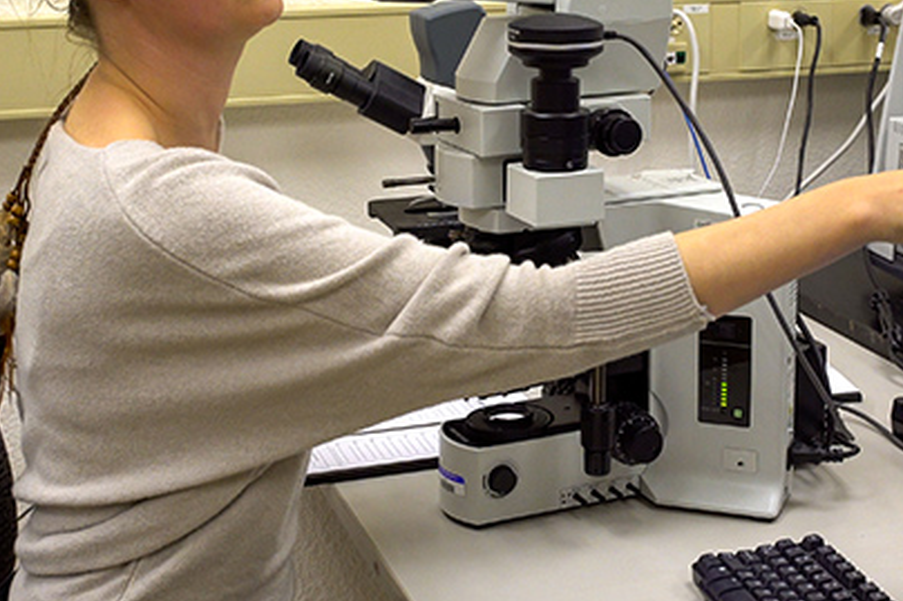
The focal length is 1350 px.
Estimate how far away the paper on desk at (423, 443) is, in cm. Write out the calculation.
Endpoints: (308, 469), (542, 392)
True size ≈ 26.4 cm
Size in the image = √((542 - 308)² + (469 - 392)²) = 246 px
Distance from the camera = focal length × true size / size in the image = 1350 × 26.4 / 246 = 144.9 cm
